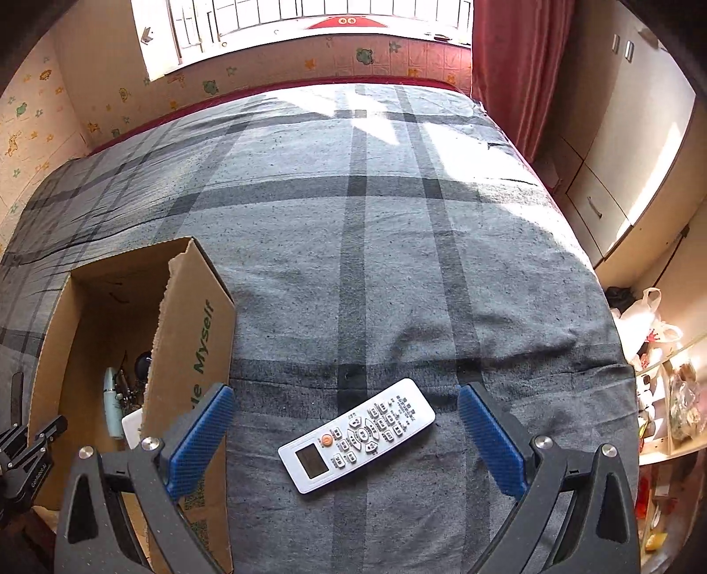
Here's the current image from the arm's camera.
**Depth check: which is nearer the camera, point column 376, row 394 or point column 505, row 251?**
point column 376, row 394

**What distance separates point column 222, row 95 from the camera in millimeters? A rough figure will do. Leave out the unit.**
864

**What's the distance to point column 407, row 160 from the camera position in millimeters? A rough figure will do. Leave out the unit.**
424

